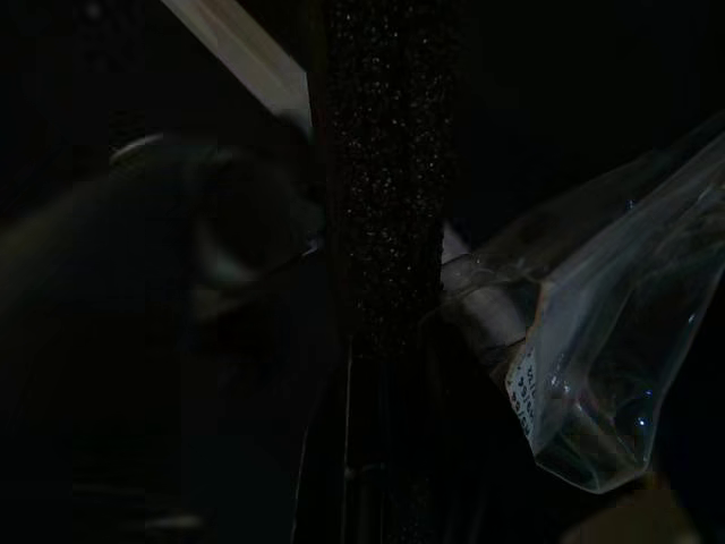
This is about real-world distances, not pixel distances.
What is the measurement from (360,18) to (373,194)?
0.102ft

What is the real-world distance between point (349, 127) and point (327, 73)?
0.034 ft

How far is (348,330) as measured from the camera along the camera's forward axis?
0.10 m

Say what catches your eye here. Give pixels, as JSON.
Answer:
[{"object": "clear plastic bag", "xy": [600, 374]}]

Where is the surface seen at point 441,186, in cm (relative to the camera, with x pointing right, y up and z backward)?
(1.6, 1.6, -9.2)

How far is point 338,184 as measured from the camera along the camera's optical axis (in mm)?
90

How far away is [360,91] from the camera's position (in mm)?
85

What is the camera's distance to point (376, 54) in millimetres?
82

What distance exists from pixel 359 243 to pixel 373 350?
0.91 inches

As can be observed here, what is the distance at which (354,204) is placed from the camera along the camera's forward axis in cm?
9.2

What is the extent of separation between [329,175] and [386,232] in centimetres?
1.6

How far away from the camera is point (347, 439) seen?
0.07 meters

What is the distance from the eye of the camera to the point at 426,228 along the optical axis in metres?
0.09

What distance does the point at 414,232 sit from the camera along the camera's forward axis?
9.4 centimetres

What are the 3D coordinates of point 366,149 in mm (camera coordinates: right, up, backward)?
(1, 22, -89)
